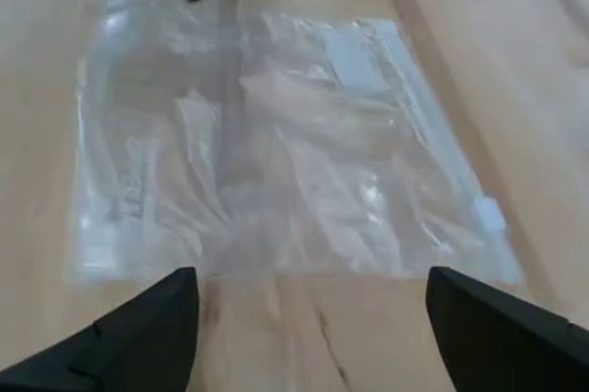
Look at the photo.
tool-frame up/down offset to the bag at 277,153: 1.6 cm up
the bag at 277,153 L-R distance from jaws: 1.0 cm to the left
